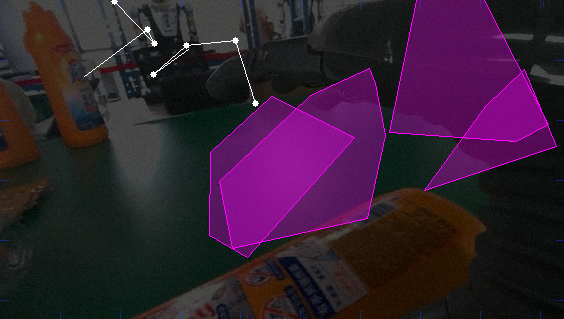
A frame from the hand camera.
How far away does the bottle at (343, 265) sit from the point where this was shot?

15.0 cm

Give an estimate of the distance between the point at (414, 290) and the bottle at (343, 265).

3.6 cm

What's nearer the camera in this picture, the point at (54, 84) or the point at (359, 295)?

the point at (359, 295)

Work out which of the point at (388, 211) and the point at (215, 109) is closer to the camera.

the point at (388, 211)

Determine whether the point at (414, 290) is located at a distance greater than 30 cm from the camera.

no

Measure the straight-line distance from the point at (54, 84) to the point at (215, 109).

39.3 cm

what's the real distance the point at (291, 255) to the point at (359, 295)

4.0 cm

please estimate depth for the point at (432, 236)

15.7 cm

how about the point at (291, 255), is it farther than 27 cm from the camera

no

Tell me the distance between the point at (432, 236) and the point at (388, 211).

2.7 cm

